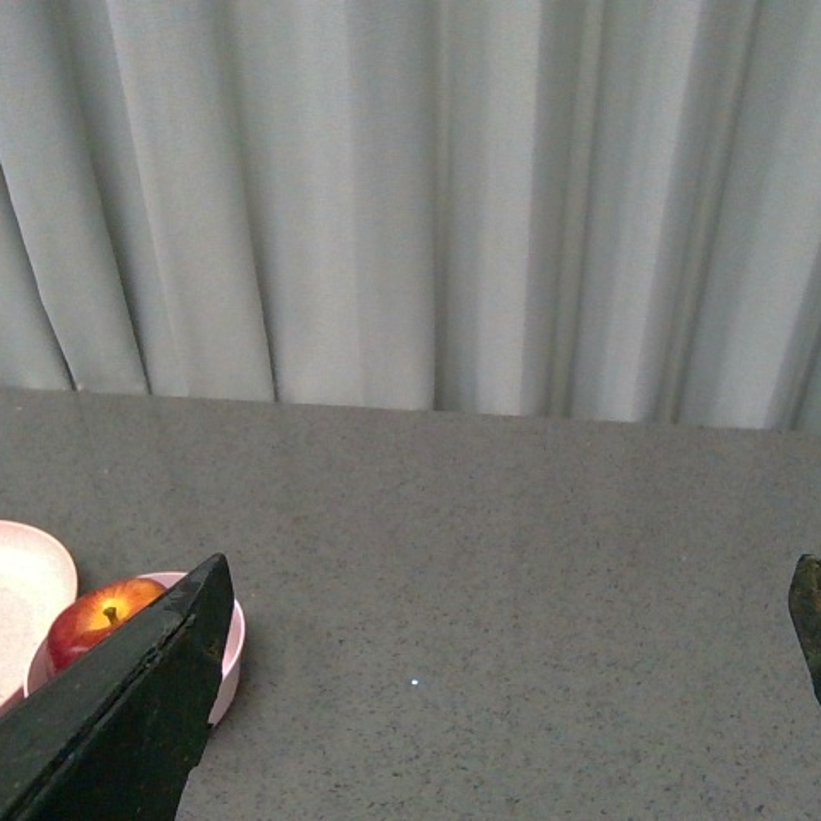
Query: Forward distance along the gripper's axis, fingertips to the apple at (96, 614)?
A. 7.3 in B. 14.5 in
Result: A.
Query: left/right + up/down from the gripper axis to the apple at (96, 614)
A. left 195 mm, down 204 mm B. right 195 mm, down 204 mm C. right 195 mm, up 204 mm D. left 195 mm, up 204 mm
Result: A.
